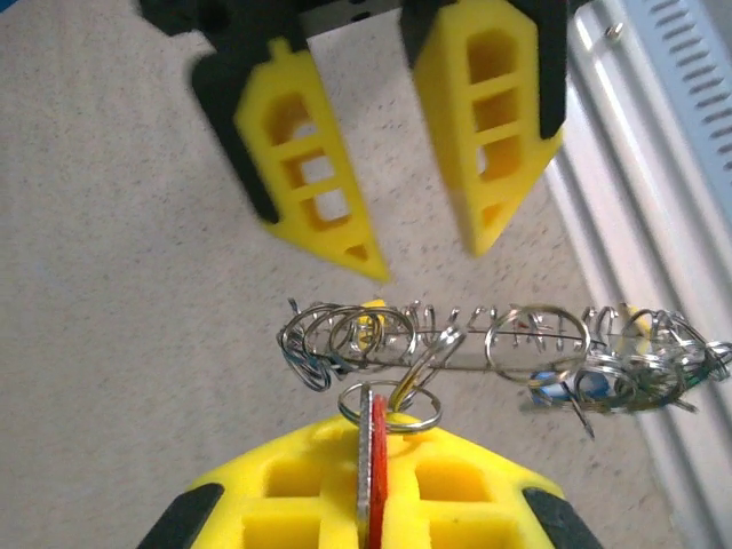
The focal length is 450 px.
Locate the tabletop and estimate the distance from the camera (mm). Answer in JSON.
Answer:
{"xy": [114, 286], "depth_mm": 447}

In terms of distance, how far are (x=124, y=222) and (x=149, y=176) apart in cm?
5.4

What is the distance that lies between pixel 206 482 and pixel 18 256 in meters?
0.58

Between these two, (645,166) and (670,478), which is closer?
(670,478)

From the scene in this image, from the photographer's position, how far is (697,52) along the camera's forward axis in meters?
0.29

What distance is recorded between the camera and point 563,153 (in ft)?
1.03

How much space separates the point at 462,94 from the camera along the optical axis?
0.10m

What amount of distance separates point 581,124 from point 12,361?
23.88 inches

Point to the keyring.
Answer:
[458,343]

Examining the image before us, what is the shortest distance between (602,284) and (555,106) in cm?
23.3

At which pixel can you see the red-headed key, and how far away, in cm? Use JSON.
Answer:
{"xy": [374, 503], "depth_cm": 5.9}

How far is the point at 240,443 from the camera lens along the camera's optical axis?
37.9 cm

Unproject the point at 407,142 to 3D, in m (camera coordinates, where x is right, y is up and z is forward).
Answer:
(0.033, 0.105, 0.356)

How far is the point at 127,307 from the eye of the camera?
0.44m

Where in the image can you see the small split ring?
(389, 403)

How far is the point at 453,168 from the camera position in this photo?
114 millimetres

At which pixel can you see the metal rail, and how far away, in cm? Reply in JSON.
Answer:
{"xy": [675, 206], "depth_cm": 28.8}

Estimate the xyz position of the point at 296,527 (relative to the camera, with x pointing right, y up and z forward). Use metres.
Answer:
(-0.009, -0.033, 0.058)

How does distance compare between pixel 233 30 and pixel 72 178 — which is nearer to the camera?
pixel 233 30

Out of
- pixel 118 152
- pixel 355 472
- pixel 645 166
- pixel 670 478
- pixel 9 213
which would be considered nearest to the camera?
pixel 355 472

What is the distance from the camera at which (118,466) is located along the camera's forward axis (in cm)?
42.1

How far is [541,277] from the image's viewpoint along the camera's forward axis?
1.022ft
